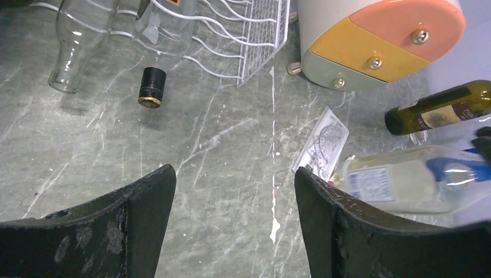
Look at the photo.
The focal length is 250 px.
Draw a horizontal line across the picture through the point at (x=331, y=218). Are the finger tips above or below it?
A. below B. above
B
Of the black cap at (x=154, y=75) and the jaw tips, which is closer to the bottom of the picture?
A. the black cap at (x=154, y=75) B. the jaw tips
B
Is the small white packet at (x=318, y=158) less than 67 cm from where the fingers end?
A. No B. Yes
B
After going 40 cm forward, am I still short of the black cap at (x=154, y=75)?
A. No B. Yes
A
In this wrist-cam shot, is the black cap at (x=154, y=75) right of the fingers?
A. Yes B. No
B
